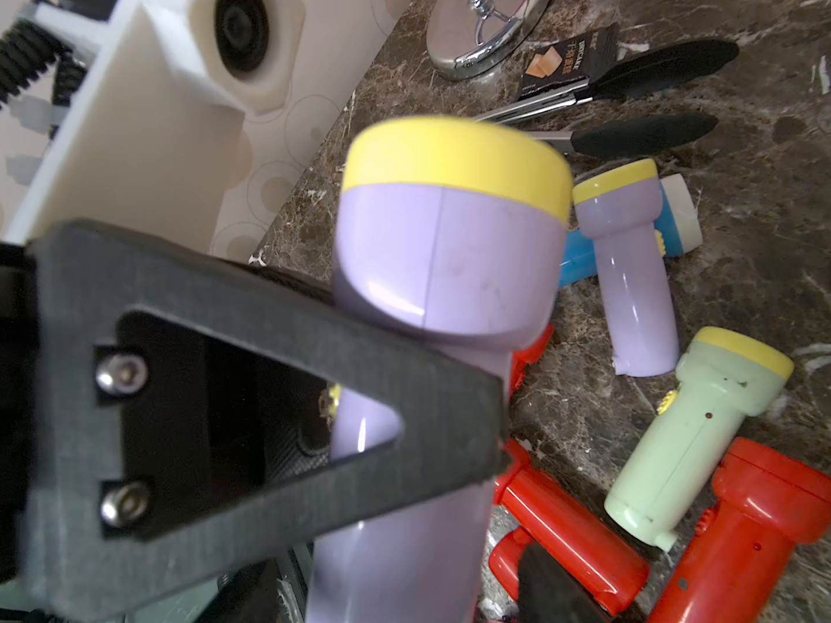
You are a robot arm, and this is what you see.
Prompt: How far apart are the fingertips and the red flashlight at column 776, row 509? Reply in plain English.
Response: Estimated at 21 cm.

